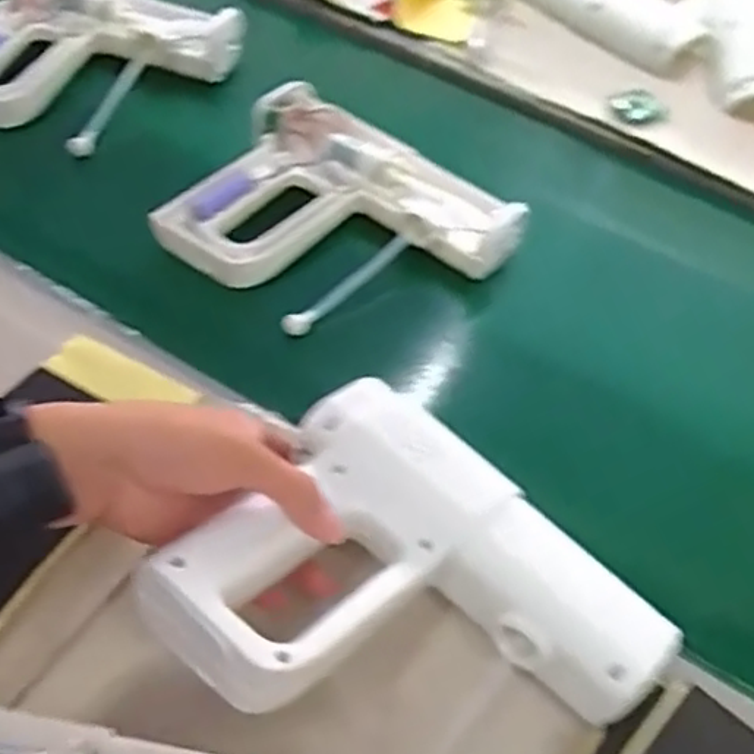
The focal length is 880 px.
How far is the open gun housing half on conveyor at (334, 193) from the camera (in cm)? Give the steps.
Edge pixels: (253, 106), (513, 252)
Actual size ≈ 21.5 cm
Size in the image = √((513 - 253)² + (252 - 106)²) = 298 px
Depth = focal length · actual size / size in the image = 880 · 21.5 / 298 = 63.5 cm
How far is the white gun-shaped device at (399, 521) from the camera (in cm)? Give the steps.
Edge pixels: (302, 417), (631, 711)
Actual size ≈ 20.9 cm
Size in the image = √((631 - 302)² + (711 - 417)²) = 441 px
Depth = focal length · actual size / size in the image = 880 · 20.9 / 441 = 41.7 cm
